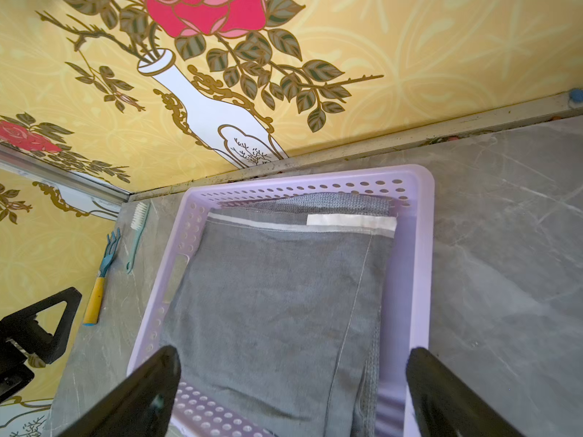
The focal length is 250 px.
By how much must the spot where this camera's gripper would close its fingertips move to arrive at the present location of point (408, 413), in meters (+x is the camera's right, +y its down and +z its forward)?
(0.076, 0.065, 0.063)

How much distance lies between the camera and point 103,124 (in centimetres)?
41.9

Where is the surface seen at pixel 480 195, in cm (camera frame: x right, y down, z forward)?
(18.7, -2.1, 24.8)

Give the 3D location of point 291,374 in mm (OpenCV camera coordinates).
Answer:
(0, 139, 233)

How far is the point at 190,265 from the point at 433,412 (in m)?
0.34

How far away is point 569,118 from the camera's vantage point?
0.23 meters

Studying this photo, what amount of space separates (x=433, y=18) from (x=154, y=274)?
0.56 metres

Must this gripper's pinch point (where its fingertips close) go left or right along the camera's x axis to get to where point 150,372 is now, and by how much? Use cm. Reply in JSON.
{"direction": "left", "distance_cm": 4.5}

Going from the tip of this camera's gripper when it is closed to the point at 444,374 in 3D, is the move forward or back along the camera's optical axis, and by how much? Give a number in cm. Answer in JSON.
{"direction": "back", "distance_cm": 1.7}

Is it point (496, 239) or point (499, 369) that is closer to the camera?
point (499, 369)

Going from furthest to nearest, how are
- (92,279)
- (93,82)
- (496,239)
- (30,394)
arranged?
(92,279) → (30,394) → (93,82) → (496,239)

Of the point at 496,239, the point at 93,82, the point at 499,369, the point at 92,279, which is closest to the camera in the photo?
the point at 499,369

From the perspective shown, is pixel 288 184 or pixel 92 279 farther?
pixel 92 279

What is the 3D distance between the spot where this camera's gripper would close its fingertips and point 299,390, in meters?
0.16

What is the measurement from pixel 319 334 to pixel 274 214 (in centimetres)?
12.6

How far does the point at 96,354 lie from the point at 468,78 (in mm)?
757

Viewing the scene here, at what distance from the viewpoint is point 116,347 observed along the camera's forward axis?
1.572 feet

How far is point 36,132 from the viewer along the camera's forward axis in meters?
0.47

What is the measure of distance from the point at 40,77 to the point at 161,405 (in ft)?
1.55

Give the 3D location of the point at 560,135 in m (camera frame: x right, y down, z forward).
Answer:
(0.246, -0.071, 0.231)

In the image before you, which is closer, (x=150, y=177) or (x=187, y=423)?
(x=187, y=423)

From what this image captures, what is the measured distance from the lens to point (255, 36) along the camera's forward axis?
246 mm

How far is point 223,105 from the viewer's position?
0.34 m

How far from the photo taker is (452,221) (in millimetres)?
252

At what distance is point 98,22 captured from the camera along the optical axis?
255 mm

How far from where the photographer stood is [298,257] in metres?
0.27
